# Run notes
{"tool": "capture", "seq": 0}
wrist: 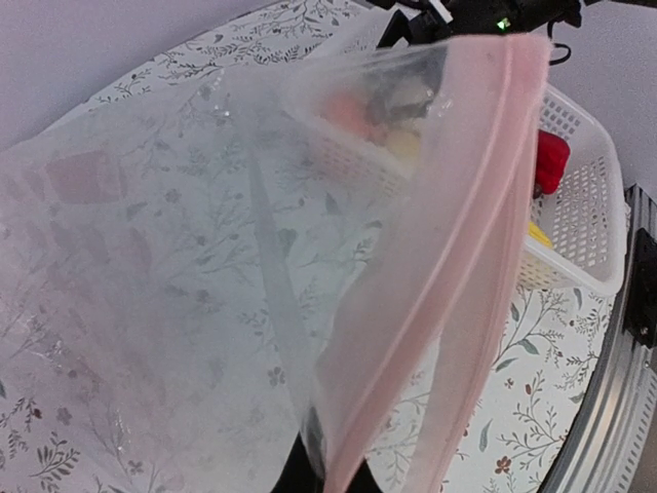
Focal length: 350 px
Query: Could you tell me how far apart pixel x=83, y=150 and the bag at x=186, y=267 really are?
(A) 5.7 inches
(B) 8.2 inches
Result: (B) 8.2 inches
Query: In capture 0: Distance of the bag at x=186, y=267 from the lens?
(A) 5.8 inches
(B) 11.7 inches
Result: (B) 11.7 inches
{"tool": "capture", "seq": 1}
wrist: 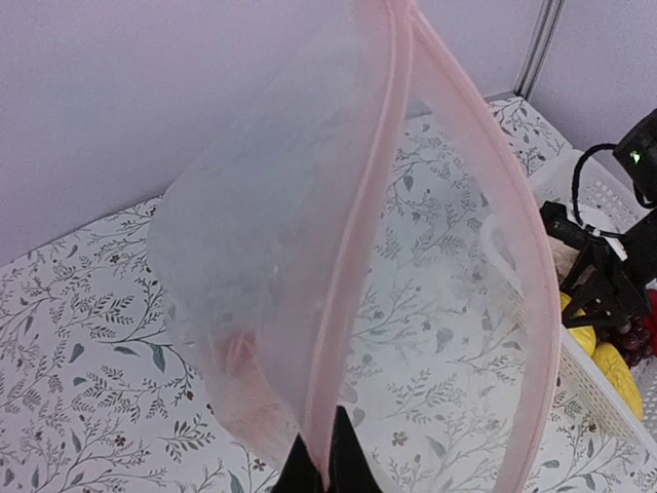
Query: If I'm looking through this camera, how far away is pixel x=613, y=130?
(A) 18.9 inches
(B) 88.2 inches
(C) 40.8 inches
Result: (A) 18.9 inches
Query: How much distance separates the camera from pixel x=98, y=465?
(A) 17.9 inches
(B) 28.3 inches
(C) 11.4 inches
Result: (C) 11.4 inches
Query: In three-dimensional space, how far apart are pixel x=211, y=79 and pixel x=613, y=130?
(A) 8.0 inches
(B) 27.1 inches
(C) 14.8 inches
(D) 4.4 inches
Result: (B) 27.1 inches
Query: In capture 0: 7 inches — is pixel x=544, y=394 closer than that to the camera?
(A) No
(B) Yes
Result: (A) No
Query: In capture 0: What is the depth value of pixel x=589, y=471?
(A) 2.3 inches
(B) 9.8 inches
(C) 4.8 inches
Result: (B) 9.8 inches
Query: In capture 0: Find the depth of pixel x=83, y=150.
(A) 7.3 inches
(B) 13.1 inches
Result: (B) 13.1 inches
